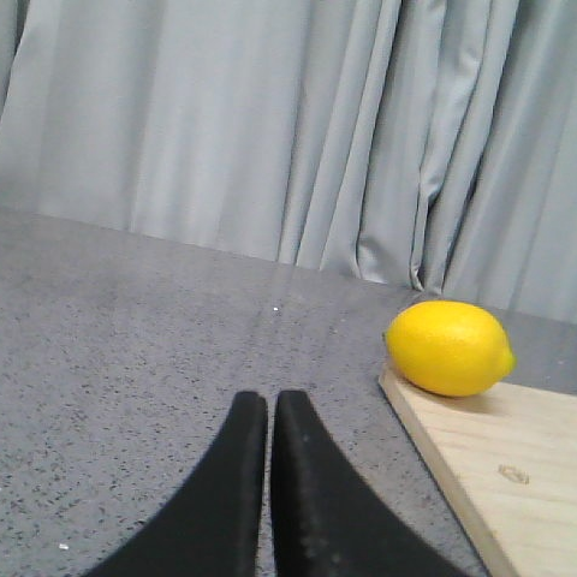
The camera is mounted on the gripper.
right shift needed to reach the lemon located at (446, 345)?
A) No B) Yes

B) Yes

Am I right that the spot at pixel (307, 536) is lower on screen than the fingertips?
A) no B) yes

B) yes

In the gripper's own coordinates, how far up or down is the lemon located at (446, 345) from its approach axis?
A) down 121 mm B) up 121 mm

A) down 121 mm

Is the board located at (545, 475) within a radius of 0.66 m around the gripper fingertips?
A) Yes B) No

A) Yes

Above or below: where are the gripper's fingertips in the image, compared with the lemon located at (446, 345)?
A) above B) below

B) below

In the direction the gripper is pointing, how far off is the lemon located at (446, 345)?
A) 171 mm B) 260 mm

B) 260 mm

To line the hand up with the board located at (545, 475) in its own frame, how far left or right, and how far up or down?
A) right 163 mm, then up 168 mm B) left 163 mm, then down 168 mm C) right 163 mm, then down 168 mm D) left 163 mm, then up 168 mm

C) right 163 mm, then down 168 mm

